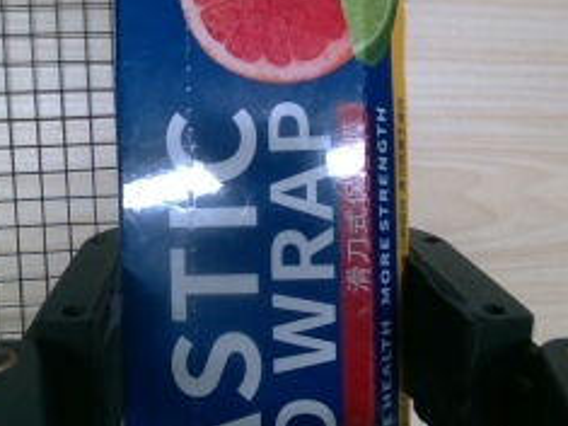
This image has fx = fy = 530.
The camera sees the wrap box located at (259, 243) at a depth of 7.2 cm.
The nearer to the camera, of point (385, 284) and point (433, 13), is point (385, 284).
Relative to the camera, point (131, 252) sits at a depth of 7.0 cm.
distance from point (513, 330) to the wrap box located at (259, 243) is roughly 3.4 cm
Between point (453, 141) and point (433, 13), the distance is 6.6 cm.
